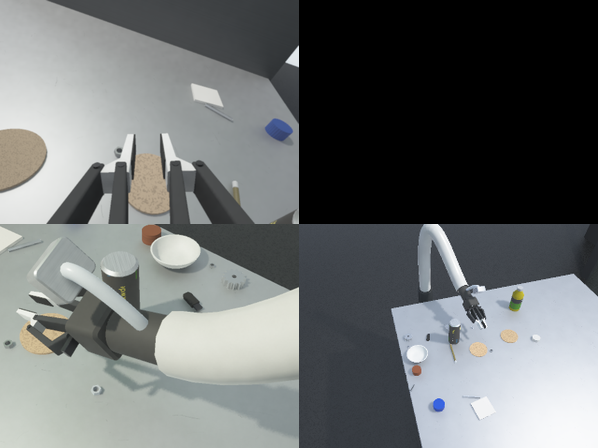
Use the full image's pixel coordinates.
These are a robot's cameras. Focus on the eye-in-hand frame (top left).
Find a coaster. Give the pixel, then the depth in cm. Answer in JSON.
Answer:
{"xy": [149, 186], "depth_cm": 24.0}

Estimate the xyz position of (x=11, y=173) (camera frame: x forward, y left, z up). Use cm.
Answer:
(20.8, 15.6, -7.0)

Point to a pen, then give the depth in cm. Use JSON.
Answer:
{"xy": [236, 192], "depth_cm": 26.5}

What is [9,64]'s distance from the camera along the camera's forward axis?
0.356 m

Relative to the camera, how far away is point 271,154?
0.364 meters

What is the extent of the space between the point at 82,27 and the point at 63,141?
1.523 feet

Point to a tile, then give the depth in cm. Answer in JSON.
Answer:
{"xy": [206, 96], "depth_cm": 45.8}

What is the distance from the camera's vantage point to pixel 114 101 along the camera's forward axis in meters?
0.358

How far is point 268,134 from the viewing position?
0.413 metres

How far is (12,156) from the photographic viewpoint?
0.222 metres

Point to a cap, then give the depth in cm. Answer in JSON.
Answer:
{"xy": [279, 129], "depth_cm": 39.6}

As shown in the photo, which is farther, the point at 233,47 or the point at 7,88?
the point at 233,47

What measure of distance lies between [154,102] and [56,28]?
38.6 centimetres

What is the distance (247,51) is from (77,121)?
63.7 cm

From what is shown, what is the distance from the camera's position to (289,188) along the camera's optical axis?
30.9cm

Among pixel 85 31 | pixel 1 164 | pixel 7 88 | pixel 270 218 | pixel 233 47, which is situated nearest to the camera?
pixel 1 164

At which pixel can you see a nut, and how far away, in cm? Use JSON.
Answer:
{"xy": [117, 153], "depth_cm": 26.2}

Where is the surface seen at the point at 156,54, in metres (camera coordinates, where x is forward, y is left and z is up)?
(0.586, -0.022, 0.185)

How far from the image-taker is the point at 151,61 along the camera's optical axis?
534 mm

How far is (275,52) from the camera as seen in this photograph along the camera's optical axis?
64.1 cm

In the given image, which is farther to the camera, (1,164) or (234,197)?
(234,197)

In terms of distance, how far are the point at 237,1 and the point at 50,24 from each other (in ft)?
1.908
